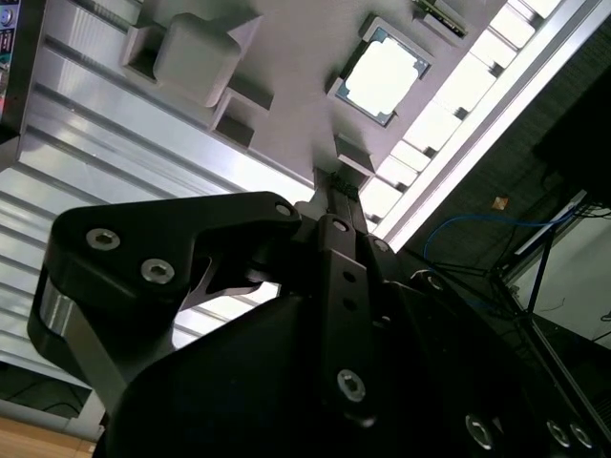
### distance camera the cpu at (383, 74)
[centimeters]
27.6 centimeters

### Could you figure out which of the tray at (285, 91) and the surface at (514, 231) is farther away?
The surface at (514, 231)

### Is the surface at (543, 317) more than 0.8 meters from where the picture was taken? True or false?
True

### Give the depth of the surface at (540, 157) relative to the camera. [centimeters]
119.4 centimeters

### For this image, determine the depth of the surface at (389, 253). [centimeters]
13.5 centimeters

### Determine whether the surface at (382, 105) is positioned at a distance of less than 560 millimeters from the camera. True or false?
True

